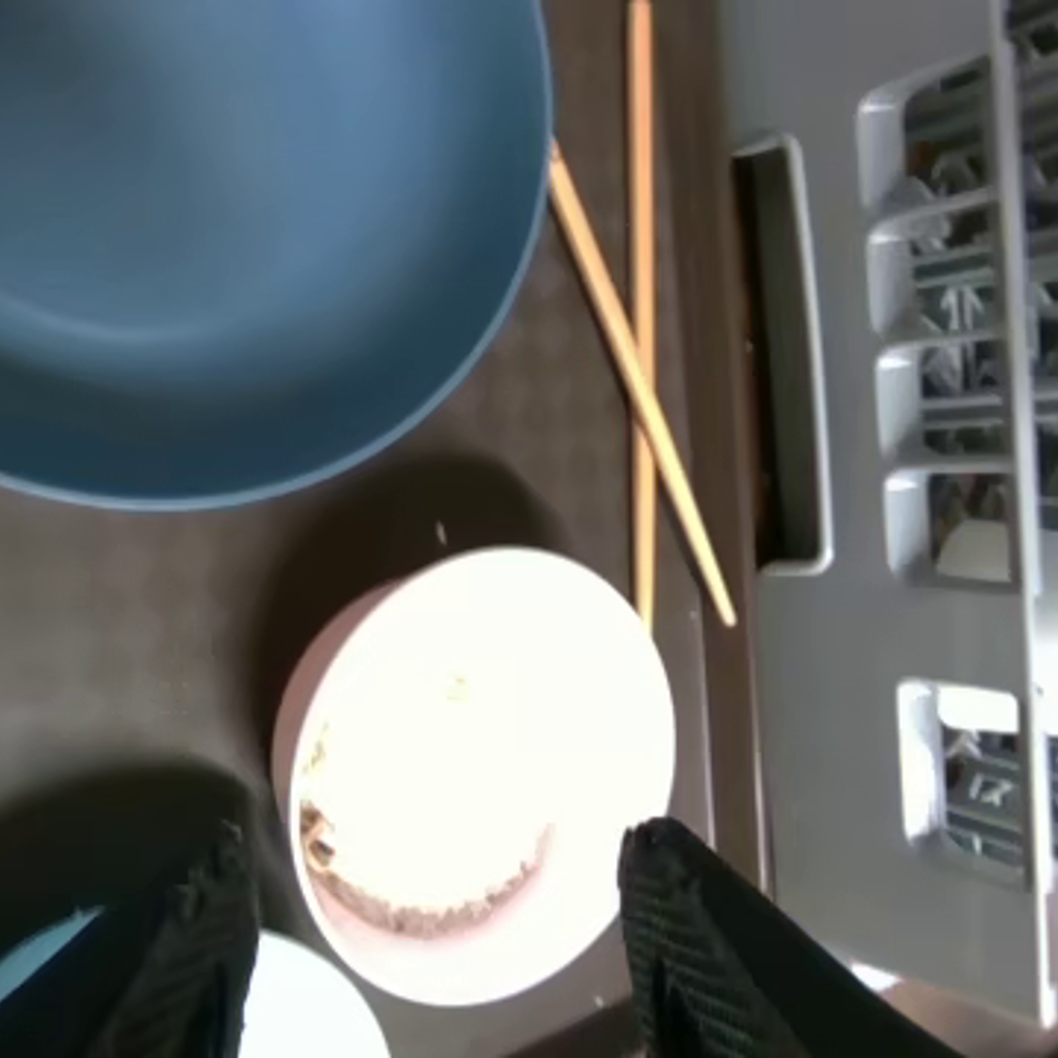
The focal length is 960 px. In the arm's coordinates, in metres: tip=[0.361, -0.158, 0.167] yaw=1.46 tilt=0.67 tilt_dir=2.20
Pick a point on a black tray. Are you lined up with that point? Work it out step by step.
Black tray: pixel (1, 656)
Where the gripper would land if lowered straight down: (84, 646)
Gap right in the image ≈ -0.020 m
Gap up in the image ≈ -0.001 m
Image right, in the arm's axes = (cos(yaw), sin(yaw)) = (cos(1.46), sin(1.46)) = (0.111, 0.994)
Image up, in the arm's axes = (-sin(yaw), cos(yaw)) = (-0.994, 0.111)
Move = gap right · image right + gap up · image up = -0.020 · (0.111, 0.994) + (-0.001) · (-0.994, 0.111) = (-0.001, -0.020) m
New position = tip + move = (0.361, -0.158) + (-0.001, -0.020) = (0.360, -0.178) m
Distance to move = √((-0.001)² + (-0.020)²) = 0.02002 m
Lined up (within 0.02 m)? 0.02002 ≥ 0.02, so no
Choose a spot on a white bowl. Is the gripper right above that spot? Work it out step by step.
White bowl: pixel (512, 618)
Where the gripper would land if lowered straight down: (84, 646)
Gap right in the image ≈ 0.115 m
Gap up in the image ≈ 0.005 m
Image right, in the arm's axes = (cos(yaw), sin(yaw)) = (cos(1.46), sin(1.46)) = (0.111, 0.994)
Image up, in the arm's axes = (-sin(yaw), cos(yaw)) = (-0.994, 0.111)
Move = gap right · image right + gap up · image up = 0.115 · (0.111, 0.994) + 0.005 · (-0.994, 0.111) = (0.008, 0.115) m
New position = tip + move = (0.361, -0.158) + (0.008, 0.115) = (0.369, -0.043) m
Distance to move = √(0.008² + 0.115²) = 0.115 m
Lined up (within 0.02 m)? 0.115 ≥ 0.02, so no
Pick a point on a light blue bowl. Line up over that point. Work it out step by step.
Light blue bowl: pixel (119, 233)
Where the gripper would land if lowered straight down: (84, 646)
Gap right in the image ≈ 0.007 m
Gap up in the image ≈ 0.104 m
Image right, in the arm's axes = (cos(yaw), sin(yaw)) = (cos(1.46), sin(1.46)) = (0.111, 0.994)
Image up, in the arm's axes = (-sin(yaw), cos(yaw)) = (-0.994, 0.111)
Move = gap right · image right + gap up · image up = 0.007 · (0.111, 0.994) + 0.104 · (-0.994, 0.111) = (-0.103, 0.019) m
New position = tip + move = (0.361, -0.158) + (-0.103, 0.019) = (0.258, -0.139) m
Distance to move = √((-0.103)² + 0.019²) = 0.105 m
Lined up already (within 0.02 m)? 0.105 ≥ 0.02, so no
